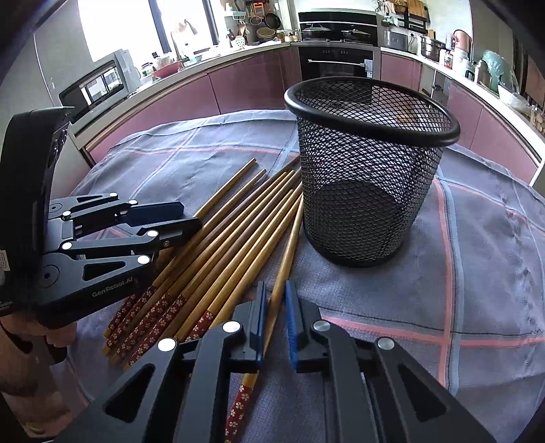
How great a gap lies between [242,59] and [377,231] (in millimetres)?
1489

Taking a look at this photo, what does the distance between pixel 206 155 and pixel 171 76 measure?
781 mm

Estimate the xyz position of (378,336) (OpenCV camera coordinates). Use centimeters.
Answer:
(6.0, 5.8, 9.9)

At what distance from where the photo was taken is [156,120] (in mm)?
652

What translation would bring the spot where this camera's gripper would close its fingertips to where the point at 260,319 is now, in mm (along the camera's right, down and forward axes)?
(-7, 0, -42)

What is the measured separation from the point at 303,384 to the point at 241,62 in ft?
5.003

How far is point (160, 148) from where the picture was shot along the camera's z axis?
29.1 centimetres

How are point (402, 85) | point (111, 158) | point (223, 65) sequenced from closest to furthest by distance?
point (111, 158) < point (223, 65) < point (402, 85)

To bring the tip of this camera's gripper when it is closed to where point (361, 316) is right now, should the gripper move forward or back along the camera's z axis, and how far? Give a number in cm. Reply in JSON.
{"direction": "back", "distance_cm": 2.0}

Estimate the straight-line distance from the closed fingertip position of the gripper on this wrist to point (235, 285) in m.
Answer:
0.026

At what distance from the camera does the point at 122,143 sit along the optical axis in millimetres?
354

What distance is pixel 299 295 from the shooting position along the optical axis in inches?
4.91

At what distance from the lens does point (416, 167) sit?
0.217 feet

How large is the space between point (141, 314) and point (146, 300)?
0.039ft

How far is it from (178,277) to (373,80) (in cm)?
19.5

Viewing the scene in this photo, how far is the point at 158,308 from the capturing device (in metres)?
0.127

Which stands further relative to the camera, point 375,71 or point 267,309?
point 375,71

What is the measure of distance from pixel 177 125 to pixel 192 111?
0.640 meters

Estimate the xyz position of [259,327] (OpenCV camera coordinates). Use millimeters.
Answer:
(-6, 39, 82)

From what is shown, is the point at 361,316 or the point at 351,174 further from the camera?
the point at 361,316

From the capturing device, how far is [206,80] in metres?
0.813

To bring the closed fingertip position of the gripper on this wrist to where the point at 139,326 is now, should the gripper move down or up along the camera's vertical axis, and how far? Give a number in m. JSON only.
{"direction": "down", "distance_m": 0.029}

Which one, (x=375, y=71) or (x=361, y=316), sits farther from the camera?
(x=375, y=71)

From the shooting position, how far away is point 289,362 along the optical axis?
0.101 meters

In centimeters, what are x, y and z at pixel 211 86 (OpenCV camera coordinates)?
(-32.4, -78.9, 86.0)

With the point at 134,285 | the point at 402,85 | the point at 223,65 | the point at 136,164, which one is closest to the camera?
the point at 134,285

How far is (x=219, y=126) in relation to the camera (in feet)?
0.912
